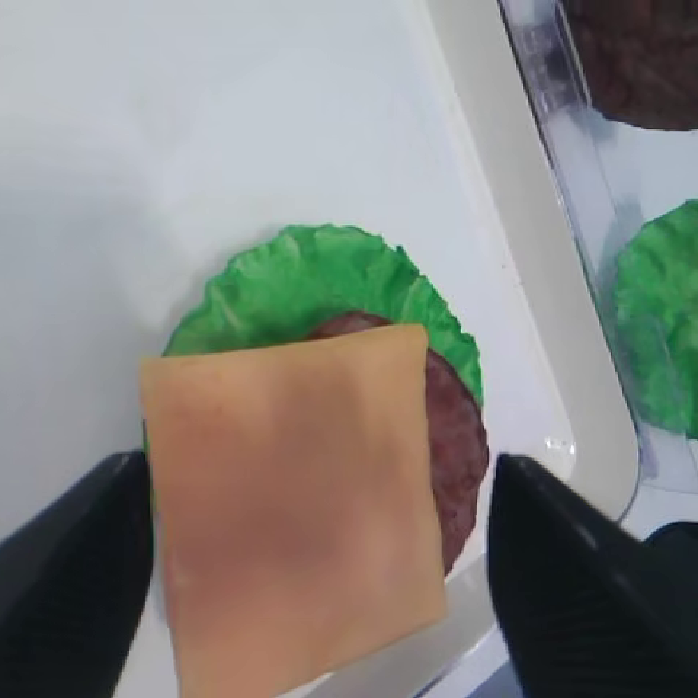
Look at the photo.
find the forward offset of the cheese from the fingertips along the gripper's axis About 1.4 inches
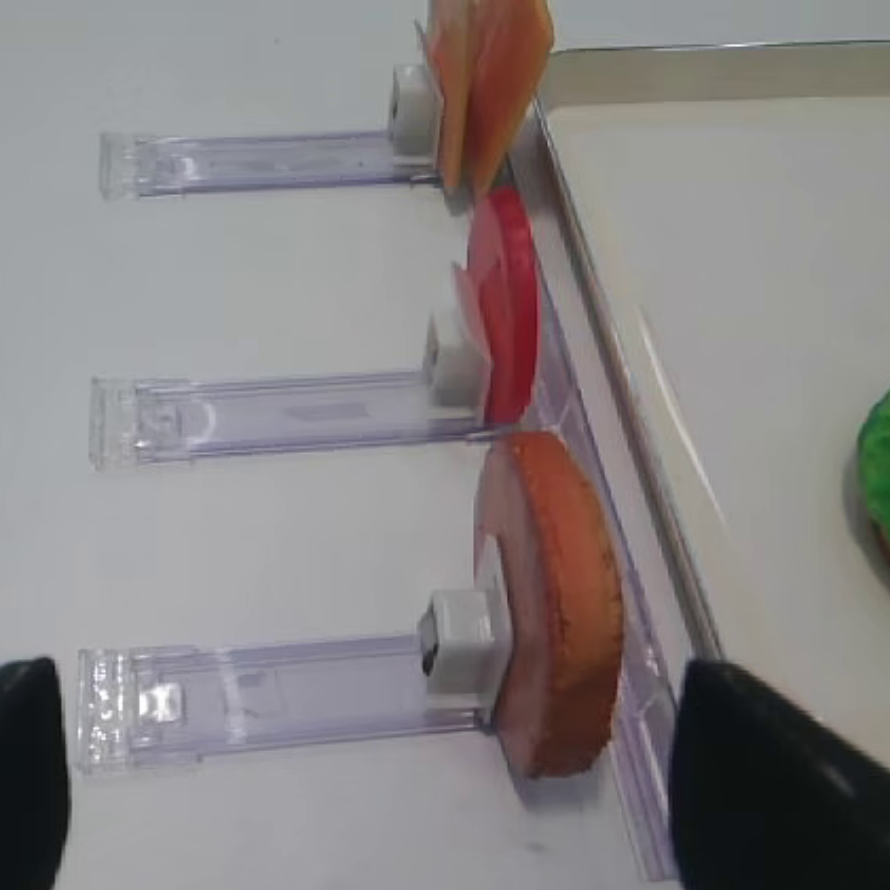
find the forward offset of the tomato slices at 506,316 from the fingertips along the gripper's axis About 9.2 inches
